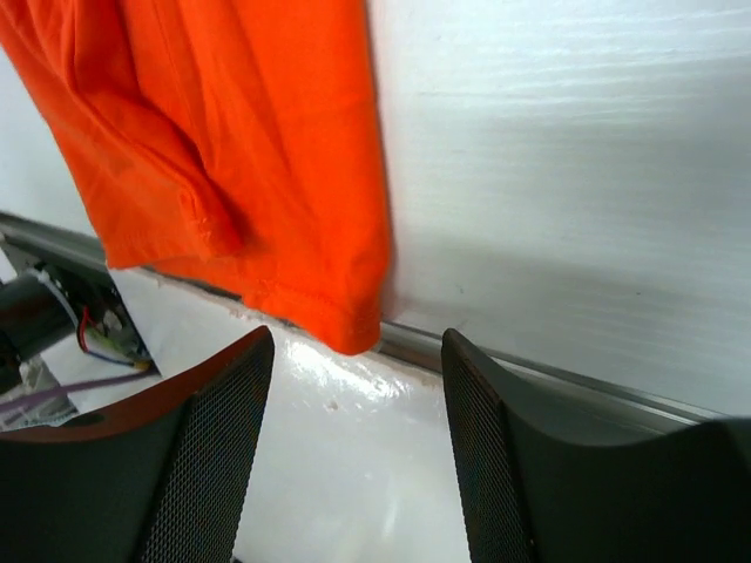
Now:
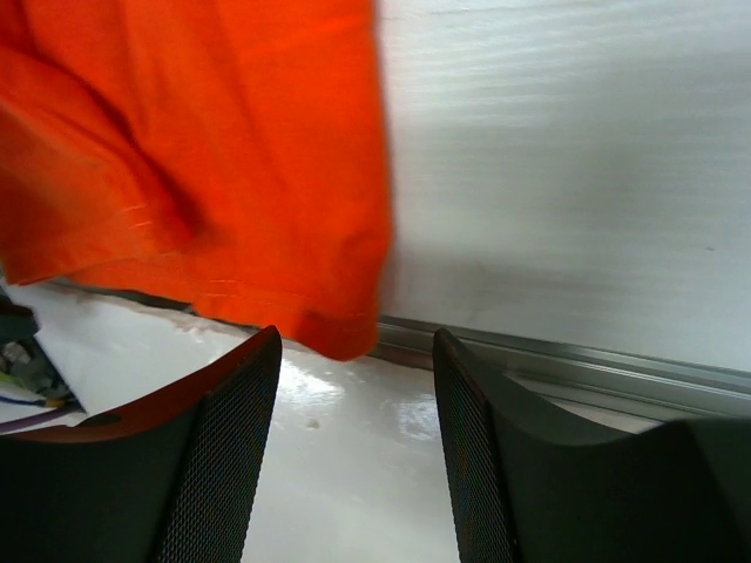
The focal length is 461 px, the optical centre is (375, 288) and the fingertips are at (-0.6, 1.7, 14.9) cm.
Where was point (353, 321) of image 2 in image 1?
[358, 324]
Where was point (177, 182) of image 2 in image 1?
[233, 202]
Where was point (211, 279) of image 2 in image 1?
[256, 279]
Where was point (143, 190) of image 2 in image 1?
[206, 209]
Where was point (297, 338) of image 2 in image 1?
[317, 332]
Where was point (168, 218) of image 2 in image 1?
[223, 231]
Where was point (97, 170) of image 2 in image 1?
[175, 190]
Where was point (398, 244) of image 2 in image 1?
[396, 264]
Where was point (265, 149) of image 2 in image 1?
[296, 184]
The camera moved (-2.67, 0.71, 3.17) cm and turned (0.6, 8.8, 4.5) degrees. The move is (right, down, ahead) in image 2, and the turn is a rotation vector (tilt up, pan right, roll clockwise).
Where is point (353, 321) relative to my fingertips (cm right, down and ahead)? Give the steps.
Match in image 1: (358, 324)
Lens distortion: small
Corrected for the turn = (358, 324) rotated by (-0.6, -8.8, -4.5) degrees = (289, 334)
Shift in x = 289 - 353 = -64 px
Pixels from centre = 289 - 375 = -86 px
Depth = (focal length * move right - pixels from centre * move ahead) / shift = (461 * (-2.67) - (-86) * 3.17) / (-64) = (-1230.87 - (-272.62)) / (-64) = -958.25 / (-64) = 15.0 cm
Right of the camera = (x - centre x) * depth / focal length = (353 - 375) * 15.0 / 461 = -0.7 cm
Down from the camera = (y - centre y) * depth / focal length = (321 - 288) * 15.0 / 461 = 1.1 cm
From the fingertips = (right, down, depth) - fingertips = (-0.7, 1.1, 15.0) - (-0.6, 1.7, 14.9) = (-0.1, -0.6, 0.1) cm
Between the fingers? yes
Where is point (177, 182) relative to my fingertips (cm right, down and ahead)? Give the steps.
Match in image 1: (233, 202)
Lens distortion: small
Corrected for the turn = (233, 202) rotated by (-0.6, -8.8, -4.5) degrees = (145, 217)
Shift in y = 217 - 182 = 35 px
Pixels from centre = 217 - 288 = -71 px
Depth = (focal length * move down - pixels from centre * move ahead) / shift = (461 * 0.71 - (-71) * 3.17) / 35 = (327.31 - (-225.07)) / 35 = 552.38 / 35 = 15.8 cm
Right of the camera = (x - centre x) * depth / focal length = (177 - 375) * 15.8 / 461 = -6.8 cm
Down from the camera = (y - centre y) * depth / focal length = (182 - 288) * 15.8 / 461 = -3.6 cm
From the fingertips = (right, down, depth) - fingertips = (-6.8, -3.6, 15.8) - (-0.6, 1.7, 14.9) = (-6.2, -5.3, 0.9) cm
Between the fingers? no
